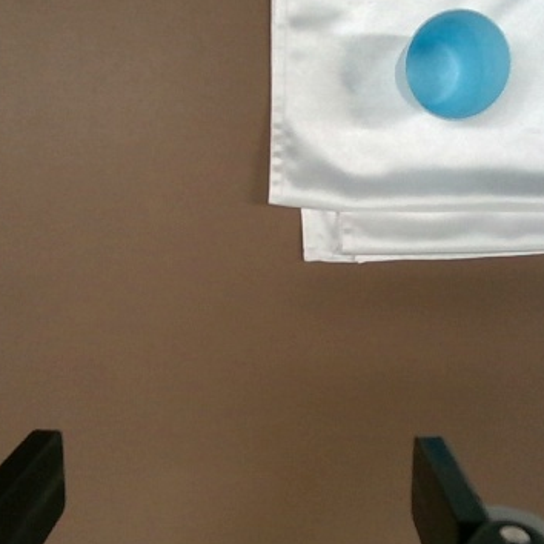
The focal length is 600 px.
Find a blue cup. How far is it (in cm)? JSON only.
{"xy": [464, 77], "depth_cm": 43.7}
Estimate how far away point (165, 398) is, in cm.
55.0
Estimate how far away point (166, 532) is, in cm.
57.5
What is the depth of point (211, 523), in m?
0.574
